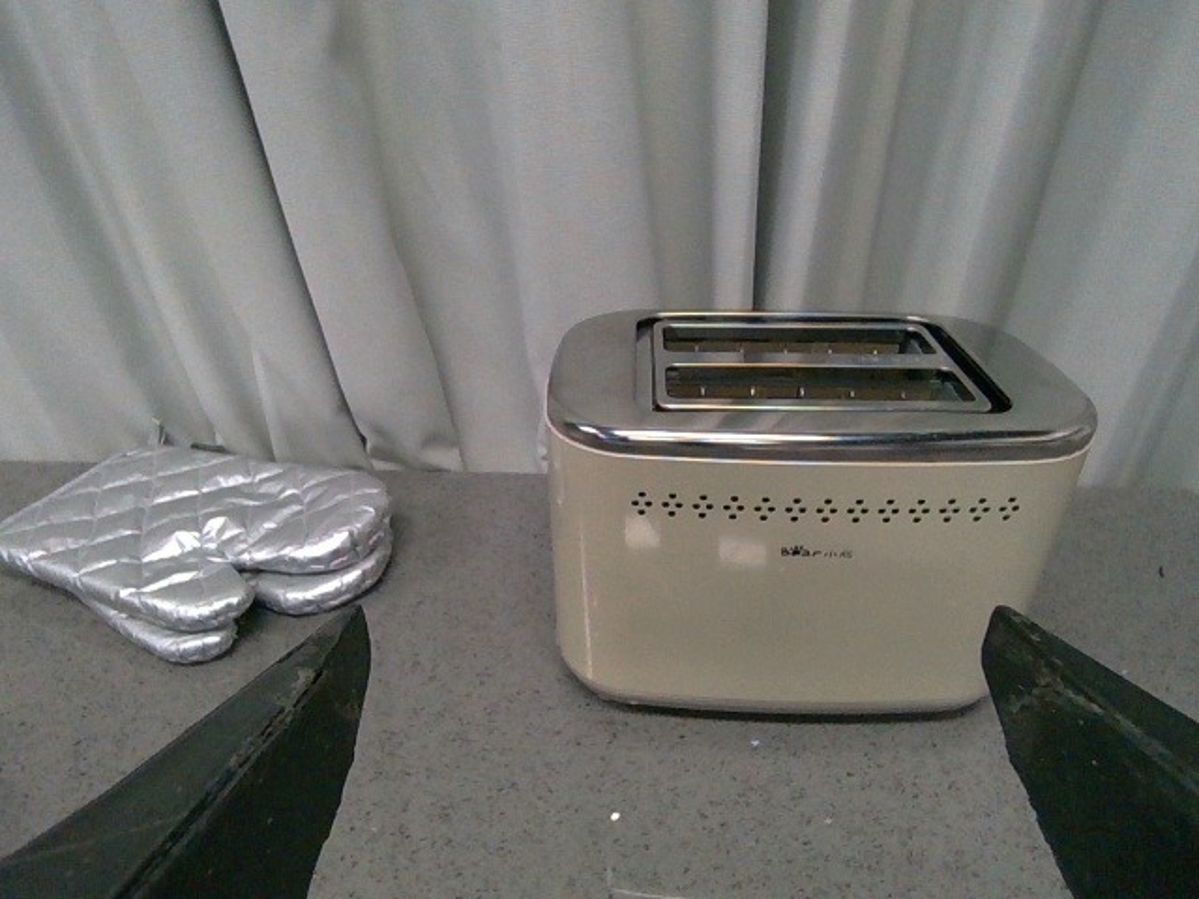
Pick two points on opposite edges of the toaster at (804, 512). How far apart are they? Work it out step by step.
Actual size ≈ 23.0 cm
Edges: (552, 510), (1061, 516)
Size in pixels = √((1061 − 552)² + (516 − 510)²) = 509 px
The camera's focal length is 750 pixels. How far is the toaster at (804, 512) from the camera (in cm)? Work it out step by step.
Distance = focal length × actual size / size in pixels = 750 × 23.0 / 509 = 33.9 cm
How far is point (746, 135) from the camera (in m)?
0.491
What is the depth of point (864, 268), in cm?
55.7
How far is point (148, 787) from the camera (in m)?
0.067
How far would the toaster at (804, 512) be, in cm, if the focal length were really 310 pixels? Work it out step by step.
Distance = focal length × actual size / size in pixels = 310 × 23.0 / 509 = 14.0 cm
